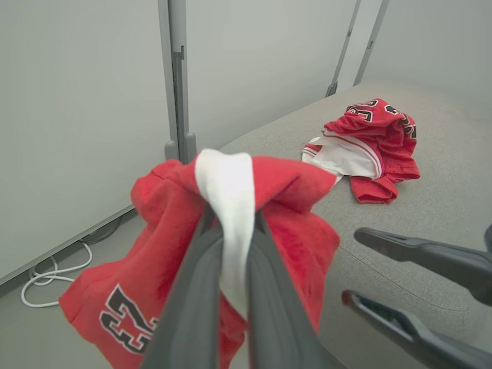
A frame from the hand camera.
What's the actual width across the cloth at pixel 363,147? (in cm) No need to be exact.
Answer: 17 cm
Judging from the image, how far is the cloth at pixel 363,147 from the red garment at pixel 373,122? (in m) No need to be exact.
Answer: 0.05 m
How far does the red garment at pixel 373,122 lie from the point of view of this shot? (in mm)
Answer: 408 mm
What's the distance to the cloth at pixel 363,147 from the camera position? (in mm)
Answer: 446 mm
